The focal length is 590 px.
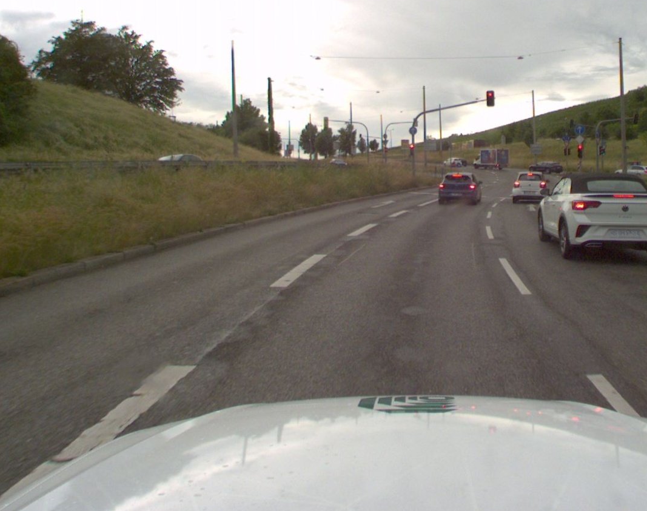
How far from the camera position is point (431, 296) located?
7.26 metres

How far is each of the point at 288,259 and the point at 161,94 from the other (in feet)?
213

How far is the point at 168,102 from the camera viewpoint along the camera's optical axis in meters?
61.6

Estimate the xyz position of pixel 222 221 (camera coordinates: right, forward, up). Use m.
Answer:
(-2.52, 15.69, 0.92)

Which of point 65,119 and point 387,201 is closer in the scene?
point 387,201

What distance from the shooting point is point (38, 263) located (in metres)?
9.14

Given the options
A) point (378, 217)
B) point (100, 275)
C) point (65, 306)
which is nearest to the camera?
point (65, 306)

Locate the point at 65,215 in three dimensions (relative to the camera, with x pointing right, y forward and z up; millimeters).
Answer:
(-3735, 9254, 639)

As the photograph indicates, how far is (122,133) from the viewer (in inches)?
1721

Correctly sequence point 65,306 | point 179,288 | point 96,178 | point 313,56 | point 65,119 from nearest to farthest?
point 65,306
point 179,288
point 96,178
point 65,119
point 313,56

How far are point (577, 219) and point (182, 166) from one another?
15274mm

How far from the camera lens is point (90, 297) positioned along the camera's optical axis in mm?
7654

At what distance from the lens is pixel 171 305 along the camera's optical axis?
23.8 ft

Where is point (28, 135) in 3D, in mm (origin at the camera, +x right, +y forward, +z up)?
(-16841, 35907, 7046)

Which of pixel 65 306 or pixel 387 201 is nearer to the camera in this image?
pixel 65 306

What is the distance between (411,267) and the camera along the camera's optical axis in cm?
949

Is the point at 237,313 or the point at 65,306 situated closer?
the point at 237,313

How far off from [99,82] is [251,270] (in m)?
61.7

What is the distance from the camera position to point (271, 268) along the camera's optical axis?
939 centimetres

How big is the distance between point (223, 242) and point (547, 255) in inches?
265

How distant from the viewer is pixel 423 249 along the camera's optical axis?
11.3 m

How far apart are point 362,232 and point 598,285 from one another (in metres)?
7.28

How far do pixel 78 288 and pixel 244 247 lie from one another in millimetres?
4095
